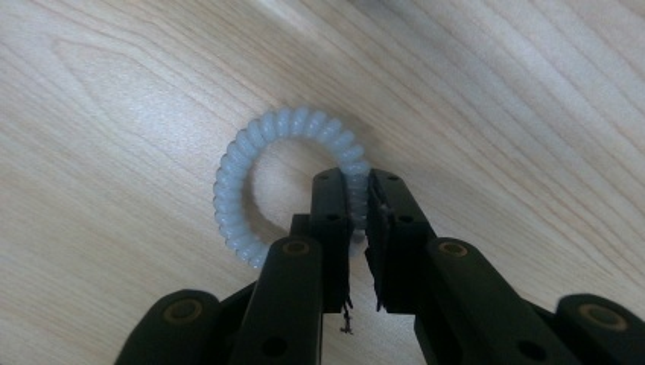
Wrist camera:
What depth would a depth sensor at the camera report for pixel (55, 350)? Tell me briefly. The camera is separated from pixel (55, 350) by 13.3 cm.
What depth would a depth sensor at the camera report for pixel (513, 34)? Tell me briefly. The camera is separated from pixel (513, 34) by 10.6 cm.
What depth would a depth sensor at the camera report for pixel (216, 177)? Tell me briefly. The camera is separated from pixel (216, 177) by 9.7 cm.
What depth would a depth sensor at the camera report for pixel (330, 113)? Tell me briefly. The camera is separated from pixel (330, 113) by 11.1 cm.
What depth would a depth sensor at the camera report for pixel (434, 165)? Tell me briefly. The camera is separated from pixel (434, 165) by 11.6 cm.
What depth would a depth sensor at the camera report for pixel (551, 230)? Tell me briefly. The camera is separated from pixel (551, 230) by 12.2 cm.
